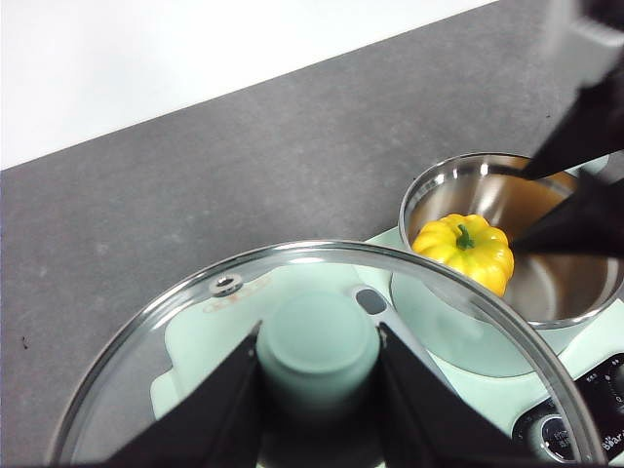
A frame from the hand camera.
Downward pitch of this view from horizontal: 53 degrees
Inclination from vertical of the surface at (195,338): 86 degrees
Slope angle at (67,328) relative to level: 0 degrees
